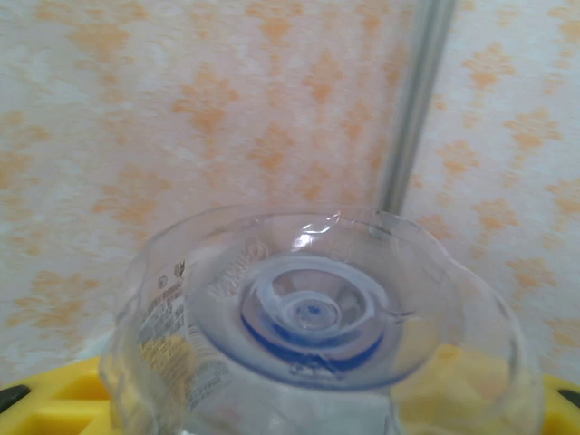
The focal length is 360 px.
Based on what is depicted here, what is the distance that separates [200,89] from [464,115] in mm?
370

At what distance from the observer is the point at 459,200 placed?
522 mm

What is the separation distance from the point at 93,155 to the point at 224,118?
0.350ft

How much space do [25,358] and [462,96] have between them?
0.541 m

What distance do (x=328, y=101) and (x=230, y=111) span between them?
0.437ft

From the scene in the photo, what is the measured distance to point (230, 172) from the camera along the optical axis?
0.326 metres

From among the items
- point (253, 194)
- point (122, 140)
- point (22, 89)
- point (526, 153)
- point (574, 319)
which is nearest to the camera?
point (22, 89)

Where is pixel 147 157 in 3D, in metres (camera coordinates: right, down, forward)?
(-0.101, -0.045, 0.260)

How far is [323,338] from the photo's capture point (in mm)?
174

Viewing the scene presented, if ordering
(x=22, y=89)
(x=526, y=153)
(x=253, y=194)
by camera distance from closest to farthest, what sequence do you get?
(x=22, y=89), (x=253, y=194), (x=526, y=153)

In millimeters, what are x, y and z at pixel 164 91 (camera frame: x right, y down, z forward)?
(-85, -89, 248)

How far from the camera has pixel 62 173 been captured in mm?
223

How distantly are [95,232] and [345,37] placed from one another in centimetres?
29.8

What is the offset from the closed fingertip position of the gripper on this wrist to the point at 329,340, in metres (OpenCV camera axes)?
(0.020, 0.024, 0.079)

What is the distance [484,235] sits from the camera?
515mm

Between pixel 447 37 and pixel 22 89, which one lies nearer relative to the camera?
pixel 22 89

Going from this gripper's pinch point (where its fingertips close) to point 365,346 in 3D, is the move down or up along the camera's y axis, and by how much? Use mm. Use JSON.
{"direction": "down", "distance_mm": 24}

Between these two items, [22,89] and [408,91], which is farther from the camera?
[408,91]

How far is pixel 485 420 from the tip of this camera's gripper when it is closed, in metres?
0.049

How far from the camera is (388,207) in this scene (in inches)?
22.90

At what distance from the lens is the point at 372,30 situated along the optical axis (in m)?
0.387

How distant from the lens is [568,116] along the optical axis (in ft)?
1.309

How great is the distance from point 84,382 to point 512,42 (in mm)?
514

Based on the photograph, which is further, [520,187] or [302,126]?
[520,187]

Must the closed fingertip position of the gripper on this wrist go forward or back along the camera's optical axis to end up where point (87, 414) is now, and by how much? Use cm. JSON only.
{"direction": "back", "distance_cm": 3.7}

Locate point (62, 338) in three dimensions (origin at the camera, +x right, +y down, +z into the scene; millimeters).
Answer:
(-172, 93, 273)

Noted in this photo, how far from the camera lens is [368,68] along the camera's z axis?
41.2 centimetres
